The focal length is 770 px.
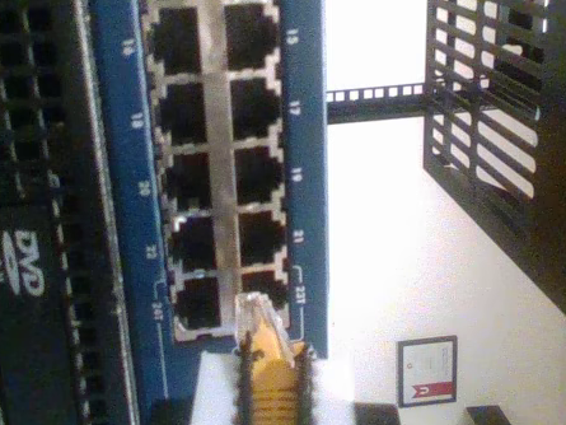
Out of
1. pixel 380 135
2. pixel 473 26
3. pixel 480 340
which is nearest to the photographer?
pixel 473 26

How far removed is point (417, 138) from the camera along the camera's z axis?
2.79 metres

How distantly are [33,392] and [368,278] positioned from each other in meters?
2.85

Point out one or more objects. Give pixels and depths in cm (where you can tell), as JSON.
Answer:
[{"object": "DVD drive", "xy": [26, 270], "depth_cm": 14.7}, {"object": "blue switch", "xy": [211, 130], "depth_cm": 15.2}, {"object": "cable", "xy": [271, 411]}]

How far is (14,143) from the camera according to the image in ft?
0.45

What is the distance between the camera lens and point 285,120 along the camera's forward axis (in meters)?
0.15

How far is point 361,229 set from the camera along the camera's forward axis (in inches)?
113.76

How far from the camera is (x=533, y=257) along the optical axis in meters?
0.41

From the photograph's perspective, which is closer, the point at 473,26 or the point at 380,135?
the point at 473,26

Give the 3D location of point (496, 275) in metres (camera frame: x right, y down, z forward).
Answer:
(0.843, 0.248, 3.070)

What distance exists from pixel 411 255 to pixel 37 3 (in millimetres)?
2887

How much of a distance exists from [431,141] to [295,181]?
43.7cm

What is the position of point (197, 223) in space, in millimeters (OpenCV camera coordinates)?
(-18, 2, 161)

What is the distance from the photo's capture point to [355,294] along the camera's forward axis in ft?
9.82

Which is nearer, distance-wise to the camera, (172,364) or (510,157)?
(172,364)

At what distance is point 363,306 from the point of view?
302.1 cm

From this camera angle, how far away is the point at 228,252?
0.16 metres
